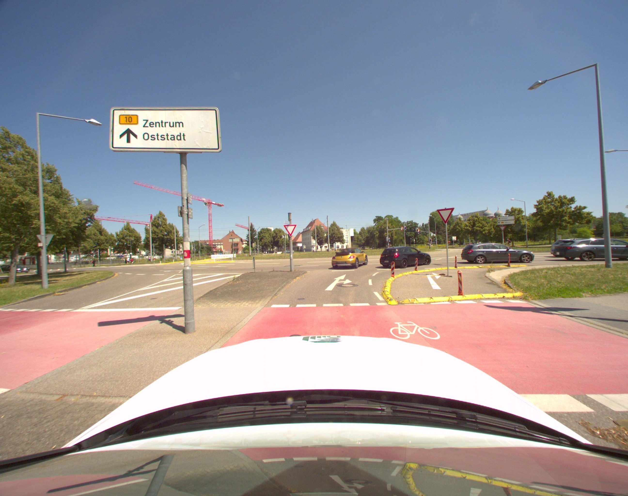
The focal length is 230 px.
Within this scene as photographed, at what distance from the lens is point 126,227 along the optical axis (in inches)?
2785

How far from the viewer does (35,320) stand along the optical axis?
630 cm

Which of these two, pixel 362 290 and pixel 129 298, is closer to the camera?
pixel 362 290

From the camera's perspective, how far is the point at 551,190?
44.5 meters

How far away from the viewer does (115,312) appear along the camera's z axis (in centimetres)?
666

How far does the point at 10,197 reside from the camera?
15.1 meters

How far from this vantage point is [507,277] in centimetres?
913

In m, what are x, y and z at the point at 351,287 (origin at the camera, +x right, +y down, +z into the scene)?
(1.20, 1.48, 8.58)

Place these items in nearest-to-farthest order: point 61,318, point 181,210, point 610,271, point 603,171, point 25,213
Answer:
point 181,210, point 61,318, point 610,271, point 603,171, point 25,213

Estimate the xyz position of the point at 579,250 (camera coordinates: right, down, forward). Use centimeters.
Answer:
(1678, 23, 1507)

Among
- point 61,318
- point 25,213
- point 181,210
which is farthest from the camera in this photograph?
point 25,213

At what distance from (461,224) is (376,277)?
7794 centimetres

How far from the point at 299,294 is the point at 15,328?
700cm

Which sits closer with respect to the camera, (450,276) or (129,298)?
(129,298)

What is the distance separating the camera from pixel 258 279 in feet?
36.0

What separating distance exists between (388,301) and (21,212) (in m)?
23.8

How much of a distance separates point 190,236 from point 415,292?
6.47 meters

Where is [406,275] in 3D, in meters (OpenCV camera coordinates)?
(4.22, 1.38, 11.24)

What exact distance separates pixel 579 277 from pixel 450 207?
5.13 meters

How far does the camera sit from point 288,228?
14726 millimetres

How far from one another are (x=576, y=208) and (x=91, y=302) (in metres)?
63.5

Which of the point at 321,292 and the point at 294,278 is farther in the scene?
the point at 294,278

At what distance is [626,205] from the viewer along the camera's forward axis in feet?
172
